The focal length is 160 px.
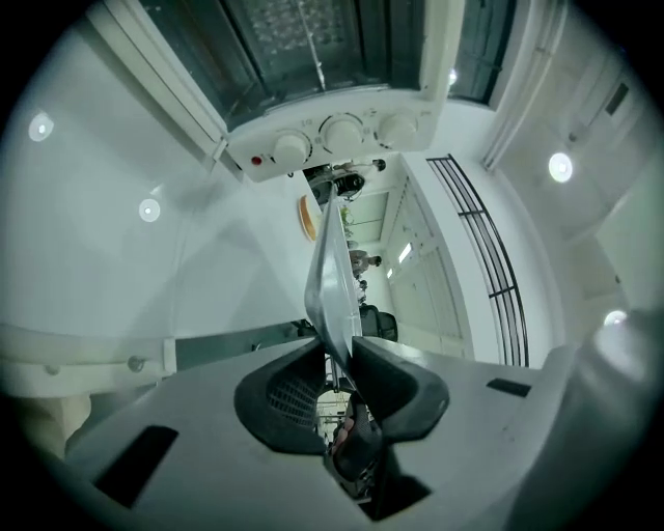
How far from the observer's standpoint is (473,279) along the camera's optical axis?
1860 mm

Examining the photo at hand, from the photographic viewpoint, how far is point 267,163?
16.6cm

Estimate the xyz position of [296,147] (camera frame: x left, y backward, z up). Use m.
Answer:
(0.042, -0.144, 0.126)

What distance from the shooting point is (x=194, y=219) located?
0.112m

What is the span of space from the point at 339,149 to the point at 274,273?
20.3 centimetres

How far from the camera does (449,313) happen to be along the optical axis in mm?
2591

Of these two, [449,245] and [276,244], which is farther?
[449,245]

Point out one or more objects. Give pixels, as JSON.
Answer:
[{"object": "long slatted vent", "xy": [483, 244]}]

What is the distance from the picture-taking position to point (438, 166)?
8.828 feet

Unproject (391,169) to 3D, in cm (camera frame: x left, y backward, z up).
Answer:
(-130.2, -316.6, 216.9)

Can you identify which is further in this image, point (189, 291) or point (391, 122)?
point (391, 122)

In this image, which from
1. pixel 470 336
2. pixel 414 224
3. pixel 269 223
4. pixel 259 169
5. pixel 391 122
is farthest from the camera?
pixel 414 224

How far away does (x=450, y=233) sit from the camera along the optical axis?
2.118m

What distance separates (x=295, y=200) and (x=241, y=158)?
0.959 feet

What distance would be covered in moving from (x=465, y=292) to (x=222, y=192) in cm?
266.1

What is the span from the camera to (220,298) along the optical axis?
13.2 centimetres

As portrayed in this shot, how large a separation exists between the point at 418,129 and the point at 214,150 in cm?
22.5

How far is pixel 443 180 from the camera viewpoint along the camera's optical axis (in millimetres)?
2578
